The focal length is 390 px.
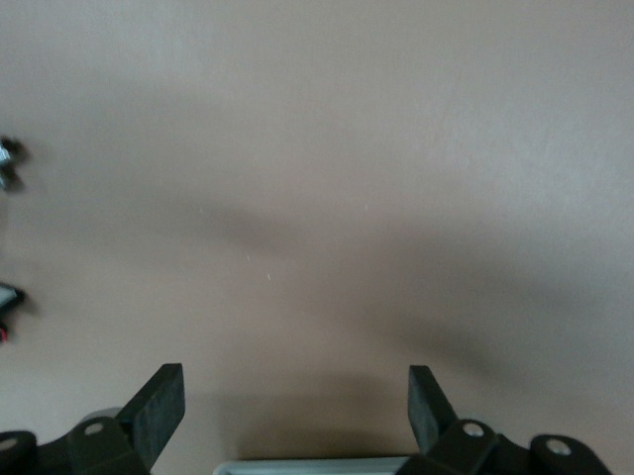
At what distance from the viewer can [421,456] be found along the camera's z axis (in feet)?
0.286

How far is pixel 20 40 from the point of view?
0.308 metres

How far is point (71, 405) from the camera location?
407 mm

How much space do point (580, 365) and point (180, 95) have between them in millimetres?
448

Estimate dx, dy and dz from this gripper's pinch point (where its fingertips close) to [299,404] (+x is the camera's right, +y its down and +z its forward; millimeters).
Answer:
(-11, 107, 233)

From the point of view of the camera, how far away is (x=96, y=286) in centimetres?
36.7

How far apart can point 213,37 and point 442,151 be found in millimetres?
208

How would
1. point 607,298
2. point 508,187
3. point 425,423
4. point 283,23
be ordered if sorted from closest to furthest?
point 425,423, point 283,23, point 508,187, point 607,298

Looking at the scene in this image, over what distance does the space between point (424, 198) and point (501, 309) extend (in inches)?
5.21

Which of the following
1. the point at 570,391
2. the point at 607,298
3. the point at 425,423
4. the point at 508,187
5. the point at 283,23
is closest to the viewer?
the point at 425,423

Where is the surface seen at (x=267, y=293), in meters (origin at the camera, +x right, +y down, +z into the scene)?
(-0.049, 0.049, 0.363)

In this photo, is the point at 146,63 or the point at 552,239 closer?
the point at 146,63

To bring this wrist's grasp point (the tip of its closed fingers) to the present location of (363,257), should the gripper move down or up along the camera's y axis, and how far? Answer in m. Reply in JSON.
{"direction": "up", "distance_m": 0.048}

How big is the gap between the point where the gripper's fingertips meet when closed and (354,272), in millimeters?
198

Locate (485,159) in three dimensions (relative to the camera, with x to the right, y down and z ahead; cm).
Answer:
(14.0, -6.9, 32.3)

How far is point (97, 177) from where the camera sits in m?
0.337

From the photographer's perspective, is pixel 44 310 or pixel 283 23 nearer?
pixel 283 23

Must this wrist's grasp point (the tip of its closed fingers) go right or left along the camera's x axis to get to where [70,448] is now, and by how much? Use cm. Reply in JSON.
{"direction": "left", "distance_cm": 5.3}

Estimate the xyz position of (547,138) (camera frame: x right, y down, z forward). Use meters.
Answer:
(0.189, -0.086, 0.316)

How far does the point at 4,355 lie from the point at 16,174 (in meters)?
0.193

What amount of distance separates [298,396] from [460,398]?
0.165 meters

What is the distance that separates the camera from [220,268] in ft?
1.174

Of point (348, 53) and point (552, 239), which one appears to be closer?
point (348, 53)

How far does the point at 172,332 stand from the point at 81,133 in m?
0.200

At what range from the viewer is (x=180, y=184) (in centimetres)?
33.7

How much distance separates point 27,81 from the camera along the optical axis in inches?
12.46

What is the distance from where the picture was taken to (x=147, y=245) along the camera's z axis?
354mm
